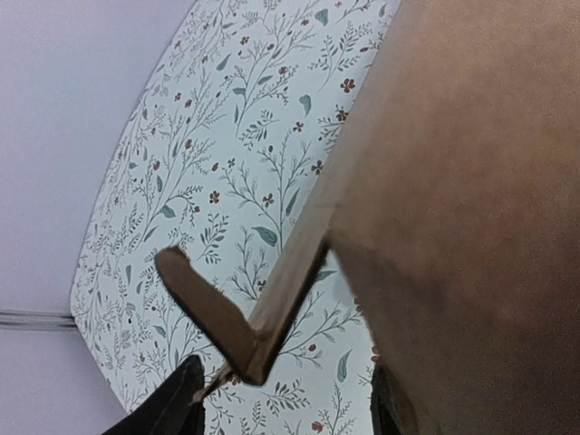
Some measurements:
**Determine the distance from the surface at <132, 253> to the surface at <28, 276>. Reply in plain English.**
~29.8 centimetres

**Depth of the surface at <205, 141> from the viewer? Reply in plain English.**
About 39.1 centimetres.

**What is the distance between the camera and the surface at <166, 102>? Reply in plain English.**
47.1 centimetres.

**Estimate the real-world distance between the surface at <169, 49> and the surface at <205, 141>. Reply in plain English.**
Best guess: 28.5 centimetres.

